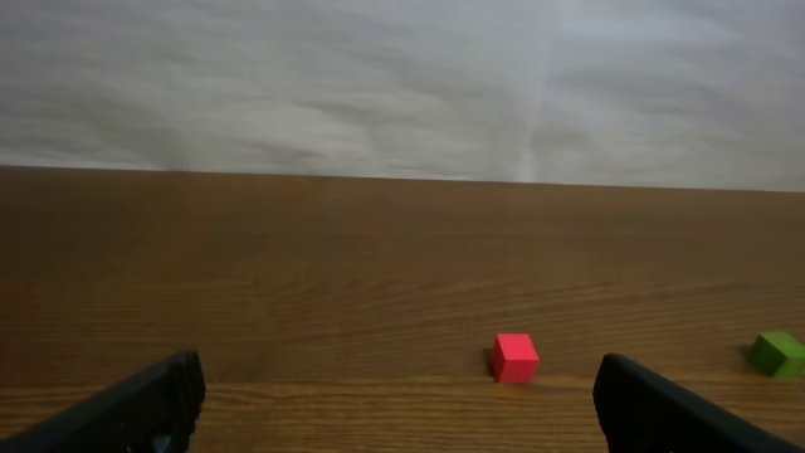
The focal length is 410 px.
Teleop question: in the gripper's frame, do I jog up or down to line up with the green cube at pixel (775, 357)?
Down.
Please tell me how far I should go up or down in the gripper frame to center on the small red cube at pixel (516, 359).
Down: 151 mm.
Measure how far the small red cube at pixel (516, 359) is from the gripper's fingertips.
237 mm.
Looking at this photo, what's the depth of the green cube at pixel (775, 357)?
334 mm.
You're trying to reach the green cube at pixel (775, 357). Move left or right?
Right.
